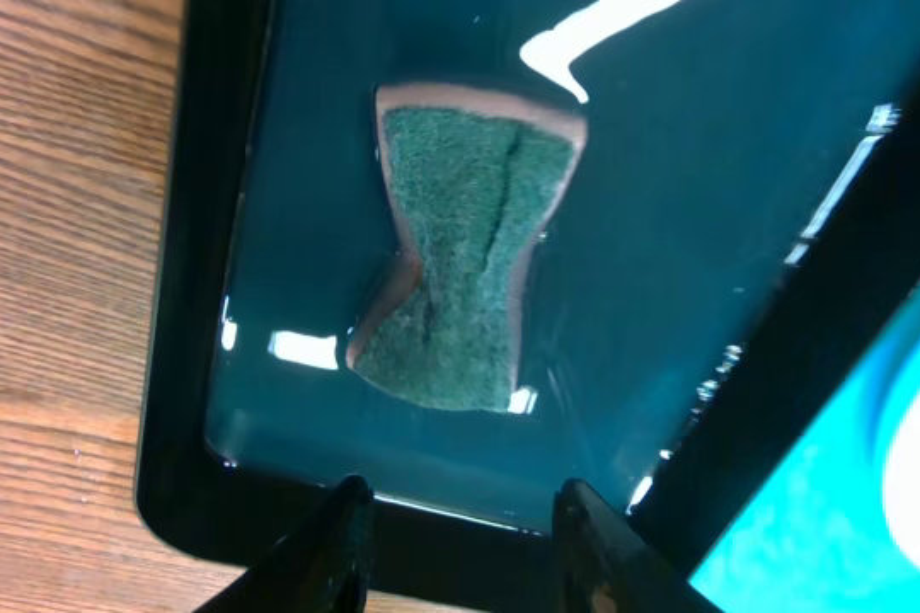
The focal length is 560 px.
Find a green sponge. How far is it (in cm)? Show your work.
Location: (472, 256)
Edge pixels: (444, 410), (484, 89)
Size in the image = √((484 - 444)² + (410 - 89)²) = 323 px
Actual size ≈ 9.5 cm
Distance from the camera = focal length × actual size / size in the image = 560 × 9.5 / 323 = 16.5 cm
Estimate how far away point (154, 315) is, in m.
0.14
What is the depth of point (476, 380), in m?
0.17
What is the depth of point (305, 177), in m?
0.16
